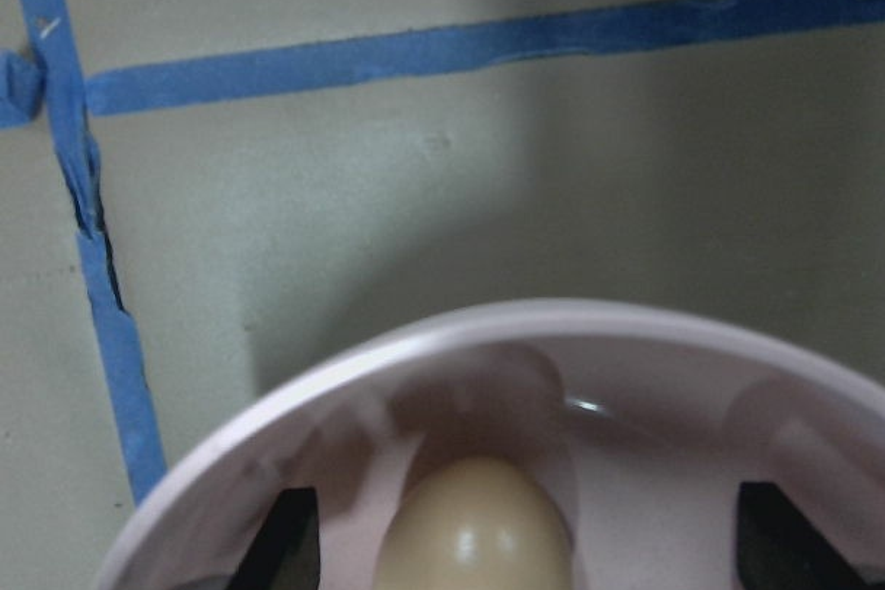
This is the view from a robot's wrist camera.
left or right of the jaws: the egg -> left
